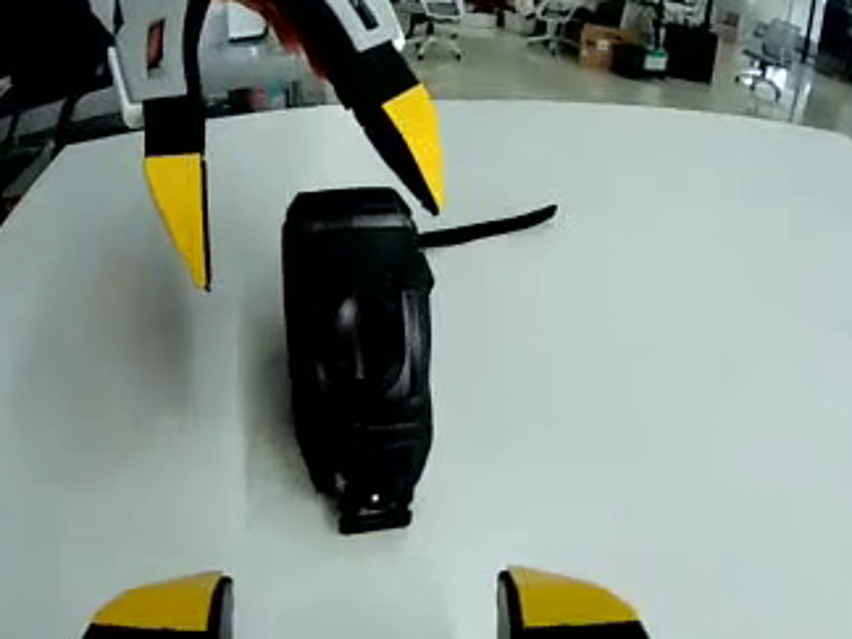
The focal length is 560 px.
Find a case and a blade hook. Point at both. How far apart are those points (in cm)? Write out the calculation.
Case: at (358, 322), depth: about 15.8 cm
Blade hook: at (372, 511), depth: about 16.9 cm
Offset in the image plane: about 6.0 cm
Depth offset = 16.9 - 15.8 = 1.1 cm
Total distance = sqrt(offset in the image plane^2 + depth offset^2) = sqrt(6.0^2 + 1.1^2) = 6.1 cm
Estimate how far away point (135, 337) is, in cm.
25.1
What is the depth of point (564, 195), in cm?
36.9
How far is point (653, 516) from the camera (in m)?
0.171
